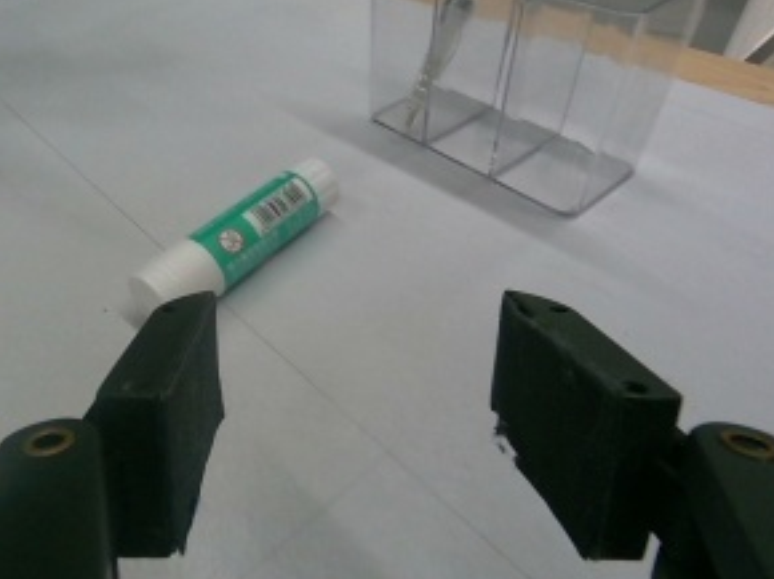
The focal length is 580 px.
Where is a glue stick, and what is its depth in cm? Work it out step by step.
Position in the image: (209, 260)
Edges: (219, 217), (253, 268)
Span in pixels = √((253 - 219)² + (268 - 217)²) = 61 px
Physical span ≈ 2.3 cm
Distance from the camera = focal length × physical span / span in pixels = 580 × 2.3 / 61 = 21.9 cm
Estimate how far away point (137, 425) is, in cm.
7.1
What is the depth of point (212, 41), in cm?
41.1
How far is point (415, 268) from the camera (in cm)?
23.5
